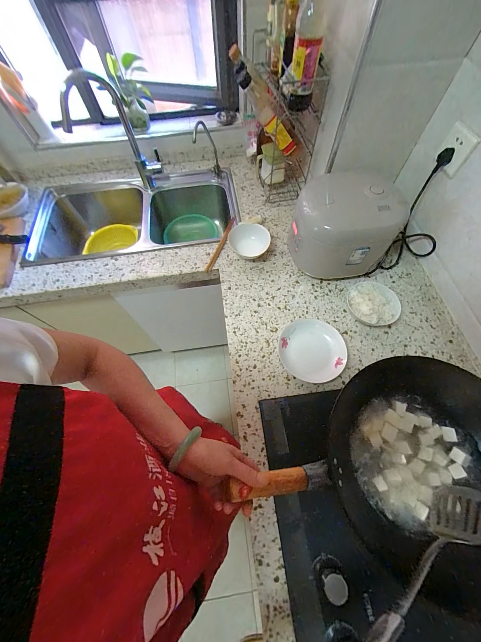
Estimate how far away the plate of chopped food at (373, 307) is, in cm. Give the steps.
Edge pixels: (346, 303), (400, 303)
Actual size ≈ 14.7 cm
Apparent size = 400 - 346 = 54 px
Focal length ≈ 240 px
Distance from the camera = focal length · actual size / apparent size = 240 · 14.7 / 54 = 65.3 cm
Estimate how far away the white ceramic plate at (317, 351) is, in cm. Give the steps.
Edge pixels: (278, 351), (347, 351)
Actual size ≈ 18.0 cm
Apparent size = 347 - 278 = 69 px
Distance from the camera = focal length · actual size / apparent size = 240 · 18.0 / 69 = 62.6 cm
